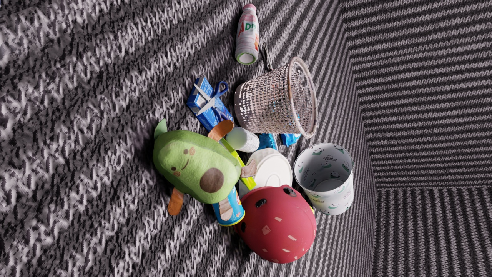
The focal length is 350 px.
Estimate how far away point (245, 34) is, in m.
1.029
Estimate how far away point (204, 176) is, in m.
0.676
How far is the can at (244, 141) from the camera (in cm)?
95.0
